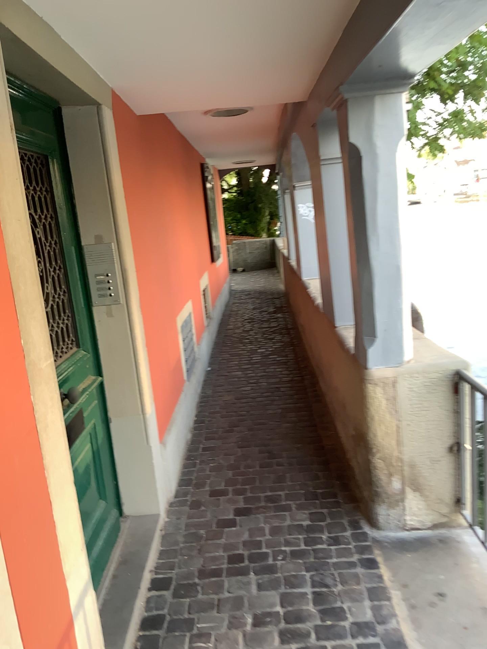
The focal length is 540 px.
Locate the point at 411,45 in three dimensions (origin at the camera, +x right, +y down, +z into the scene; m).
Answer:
(0.49, -0.82, 1.61)

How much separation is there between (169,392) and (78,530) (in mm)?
1935

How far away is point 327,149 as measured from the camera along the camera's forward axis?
307cm

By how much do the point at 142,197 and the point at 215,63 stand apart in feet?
3.10

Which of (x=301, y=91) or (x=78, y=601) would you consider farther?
(x=301, y=91)

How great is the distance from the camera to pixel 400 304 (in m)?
2.26

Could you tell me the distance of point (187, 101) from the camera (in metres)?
2.86

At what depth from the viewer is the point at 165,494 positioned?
2842 millimetres

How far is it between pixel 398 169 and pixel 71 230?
4.50 ft

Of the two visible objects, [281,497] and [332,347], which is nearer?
[281,497]

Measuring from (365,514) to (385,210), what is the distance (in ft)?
4.54

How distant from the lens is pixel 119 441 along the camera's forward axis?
8.39ft

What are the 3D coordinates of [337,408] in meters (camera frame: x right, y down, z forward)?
(0.58, 0.54, 3.40)

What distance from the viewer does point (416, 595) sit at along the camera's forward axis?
2035mm

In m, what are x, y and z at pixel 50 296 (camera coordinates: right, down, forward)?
(-0.72, -0.10, 2.01)

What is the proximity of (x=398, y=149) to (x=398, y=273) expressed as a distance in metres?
0.49

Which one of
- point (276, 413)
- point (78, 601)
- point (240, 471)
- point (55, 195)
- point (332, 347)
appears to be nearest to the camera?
point (78, 601)

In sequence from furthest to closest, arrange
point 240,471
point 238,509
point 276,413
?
point 276,413 > point 240,471 > point 238,509

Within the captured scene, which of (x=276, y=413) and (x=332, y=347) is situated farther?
(x=276, y=413)

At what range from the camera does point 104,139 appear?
232 cm

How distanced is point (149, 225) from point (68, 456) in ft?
5.68

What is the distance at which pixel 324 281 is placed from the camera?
326cm

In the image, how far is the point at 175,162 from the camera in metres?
4.57
